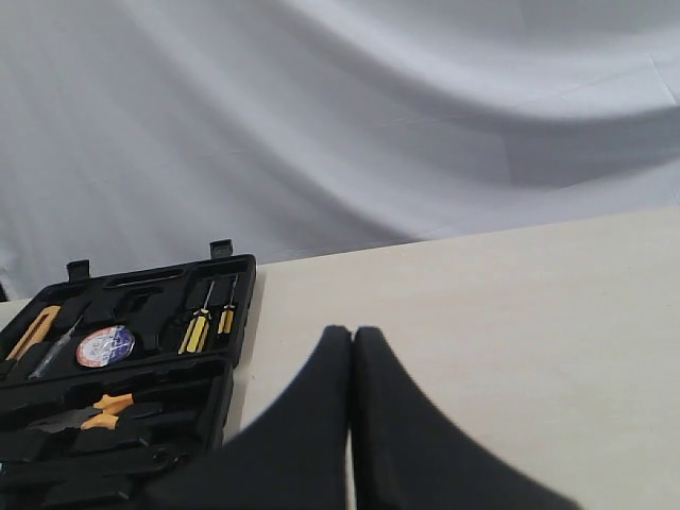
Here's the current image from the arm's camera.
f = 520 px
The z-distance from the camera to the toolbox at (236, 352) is 50 centimetres.
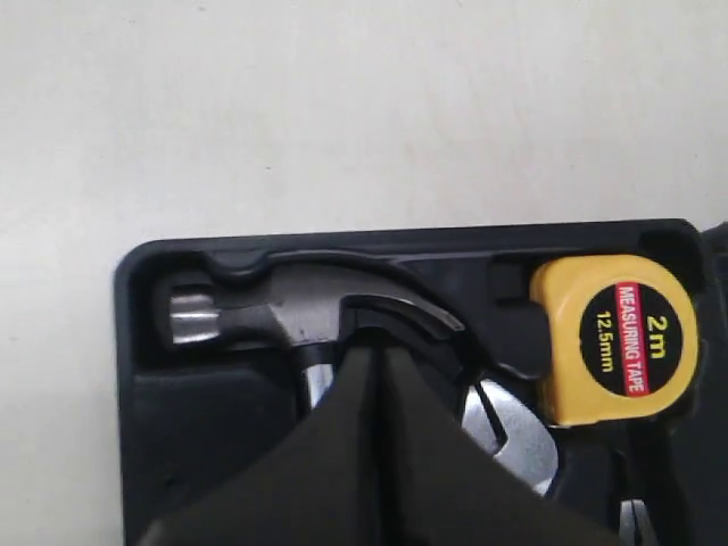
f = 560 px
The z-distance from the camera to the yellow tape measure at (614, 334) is 21 centimetres.
